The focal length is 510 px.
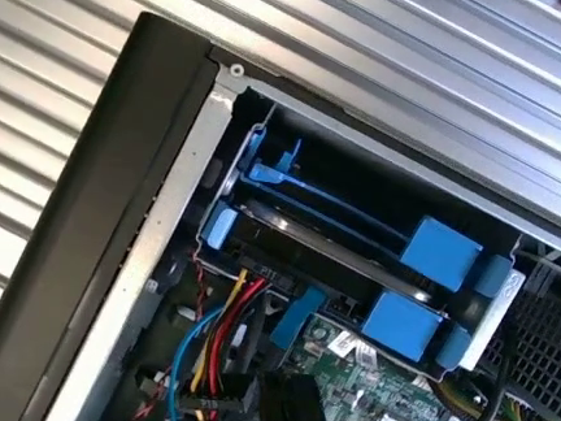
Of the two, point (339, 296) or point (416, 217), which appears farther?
point (416, 217)

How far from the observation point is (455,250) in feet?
0.670

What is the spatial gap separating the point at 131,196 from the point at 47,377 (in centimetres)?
7.5

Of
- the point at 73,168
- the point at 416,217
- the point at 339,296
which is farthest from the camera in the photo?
the point at 416,217

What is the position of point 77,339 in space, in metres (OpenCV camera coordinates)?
(-0.075, 0.048, 0.185)

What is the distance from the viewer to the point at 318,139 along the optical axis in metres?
0.229

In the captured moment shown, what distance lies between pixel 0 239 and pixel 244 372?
0.237 meters

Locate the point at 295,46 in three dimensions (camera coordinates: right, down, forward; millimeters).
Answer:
(10, -113, 350)

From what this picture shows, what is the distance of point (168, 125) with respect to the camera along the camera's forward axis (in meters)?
0.180

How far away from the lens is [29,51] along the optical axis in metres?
0.337

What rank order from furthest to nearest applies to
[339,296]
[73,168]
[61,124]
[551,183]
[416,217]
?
1. [551,183]
2. [61,124]
3. [416,217]
4. [339,296]
5. [73,168]

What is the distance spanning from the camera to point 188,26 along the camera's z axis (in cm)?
34.4

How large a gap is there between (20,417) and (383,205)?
172 mm

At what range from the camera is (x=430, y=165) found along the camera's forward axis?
0.620 feet

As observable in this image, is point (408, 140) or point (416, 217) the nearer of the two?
point (416, 217)

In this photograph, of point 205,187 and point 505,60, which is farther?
point 505,60

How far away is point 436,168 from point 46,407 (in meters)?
0.170

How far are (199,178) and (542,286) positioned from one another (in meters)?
0.153

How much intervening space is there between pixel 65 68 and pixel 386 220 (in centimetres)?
24.5

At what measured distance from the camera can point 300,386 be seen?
0.136 m

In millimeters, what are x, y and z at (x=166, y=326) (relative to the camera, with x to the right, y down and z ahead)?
(-57, 58, 253)

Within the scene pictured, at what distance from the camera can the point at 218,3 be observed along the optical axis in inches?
13.54

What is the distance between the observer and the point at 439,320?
205 mm
